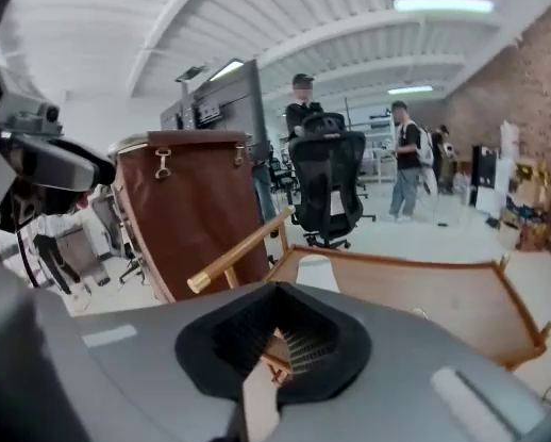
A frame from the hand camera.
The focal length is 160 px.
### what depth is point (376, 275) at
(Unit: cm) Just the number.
36.7

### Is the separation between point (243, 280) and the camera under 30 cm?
No

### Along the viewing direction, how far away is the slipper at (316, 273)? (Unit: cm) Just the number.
42.2

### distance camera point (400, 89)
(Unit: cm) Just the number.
253.9

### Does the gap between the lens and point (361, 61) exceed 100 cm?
Yes

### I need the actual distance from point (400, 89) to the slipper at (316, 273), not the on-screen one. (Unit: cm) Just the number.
493.4

